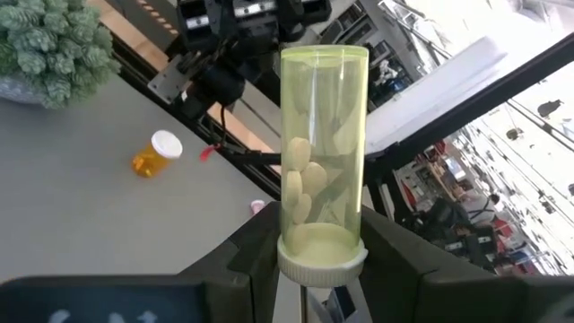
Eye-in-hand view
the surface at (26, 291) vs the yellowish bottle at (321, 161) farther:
the yellowish bottle at (321, 161)
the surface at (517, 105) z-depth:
405 cm
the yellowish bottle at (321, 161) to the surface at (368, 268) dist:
4 cm
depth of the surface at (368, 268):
9 cm
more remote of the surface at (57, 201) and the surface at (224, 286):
the surface at (57, 201)
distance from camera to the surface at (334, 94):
7 cm
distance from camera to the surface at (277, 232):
9 cm
